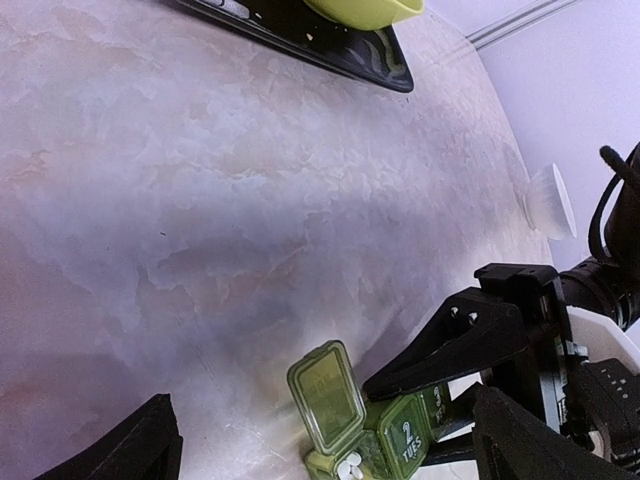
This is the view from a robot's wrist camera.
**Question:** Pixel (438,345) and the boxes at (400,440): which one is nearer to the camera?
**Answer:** boxes at (400,440)

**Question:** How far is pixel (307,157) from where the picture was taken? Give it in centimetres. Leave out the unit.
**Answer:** 18.0

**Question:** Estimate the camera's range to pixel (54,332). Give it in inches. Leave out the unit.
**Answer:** 3.4

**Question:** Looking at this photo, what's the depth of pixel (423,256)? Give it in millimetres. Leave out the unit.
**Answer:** 232

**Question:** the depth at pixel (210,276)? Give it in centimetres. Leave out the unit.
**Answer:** 12.9

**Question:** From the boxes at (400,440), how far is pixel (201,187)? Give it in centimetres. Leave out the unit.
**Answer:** 13.9

